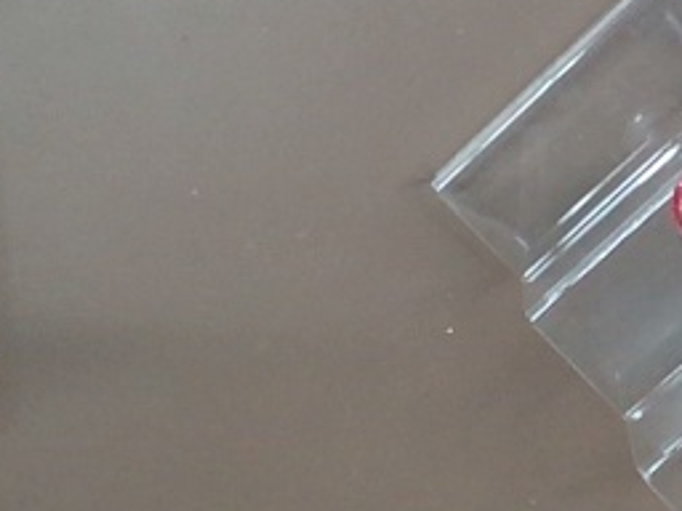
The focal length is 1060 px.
<question>What's the z-distance of the point at (547, 155) from the camera in mm? Leave out the unit.</question>
<answer>586</answer>
<question>How far away does the point at (126, 307) sit from the point where this was shot in mm? Leave out the unit.</question>
<answer>657</answer>
<question>From where this photo was taken, how far away is the point at (510, 224) in mm? Leave out the unit.</question>
<answer>599</answer>
<question>I want to know how far the point at (416, 411) is from the camera. I need it in mm. Leave out the unit.</question>
<answer>639</answer>
<question>At what distance from the camera does the point at (30, 267) appear in mm? Leave out the unit.</question>
<answer>662</answer>
<question>What's the distance from my viewpoint to the point at (14, 365) in mm? Leave out the unit.</question>
<answer>680</answer>
<question>What distance is the point at (568, 443) from the camera at in mm? Leave out the unit.</question>
<answer>628</answer>
